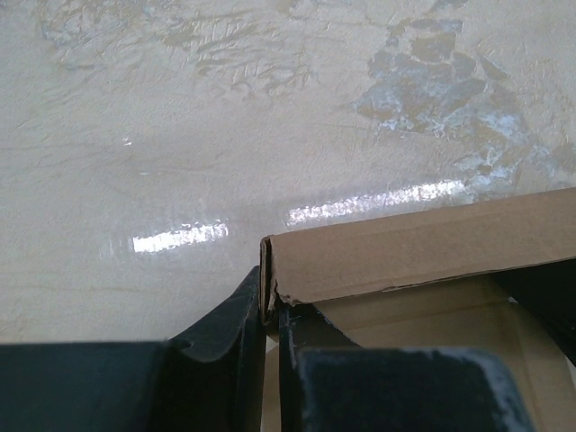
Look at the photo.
### Find the distance between point (435,204) and the camera. I need it in cm. Number only.
20.6

### How far does point (60,128) lie from the point of view of this shot (cm)? Number only.
21.1

### Using depth, how far is point (499,115) from point (316,311) (cm)? Number only.
19.0

### I'd like to know which is nearer the camera: point (56,76) or point (316,311).
point (316,311)

### farther from camera: point (523,215) than point (499,115)? True or false?
false

